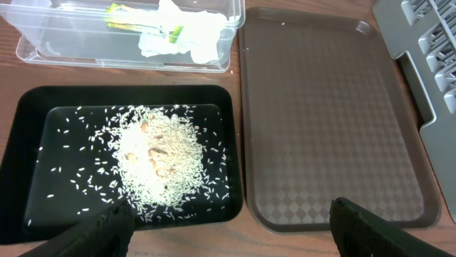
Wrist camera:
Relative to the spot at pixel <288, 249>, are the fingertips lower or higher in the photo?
higher
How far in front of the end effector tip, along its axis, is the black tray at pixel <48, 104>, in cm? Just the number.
23.0
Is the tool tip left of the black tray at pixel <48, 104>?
nope
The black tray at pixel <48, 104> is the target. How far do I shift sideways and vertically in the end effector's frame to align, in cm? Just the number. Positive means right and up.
-25.3, -3.8
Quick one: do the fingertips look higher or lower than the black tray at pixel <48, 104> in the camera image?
lower
